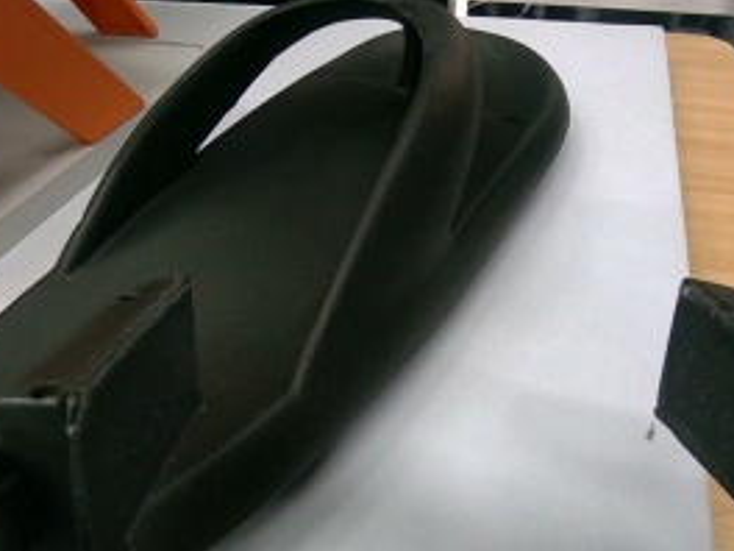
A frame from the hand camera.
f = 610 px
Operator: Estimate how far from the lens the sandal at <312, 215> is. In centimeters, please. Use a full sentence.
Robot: In camera coordinates, the sandal at <312, 215> has a depth of 18.4 centimeters.
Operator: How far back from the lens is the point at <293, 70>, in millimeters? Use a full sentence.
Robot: Looking through the camera, the point at <293, 70> is about 322 millimeters away.
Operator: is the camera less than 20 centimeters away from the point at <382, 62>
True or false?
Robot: false
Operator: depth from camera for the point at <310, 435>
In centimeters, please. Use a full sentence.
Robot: The depth of the point at <310, 435> is 12.8 centimeters.
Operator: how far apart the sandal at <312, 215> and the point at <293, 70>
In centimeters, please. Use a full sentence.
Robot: The sandal at <312, 215> and the point at <293, 70> are 16.6 centimeters apart.
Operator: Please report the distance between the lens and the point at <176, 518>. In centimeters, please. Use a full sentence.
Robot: The point at <176, 518> sits 10.9 centimeters from the camera.
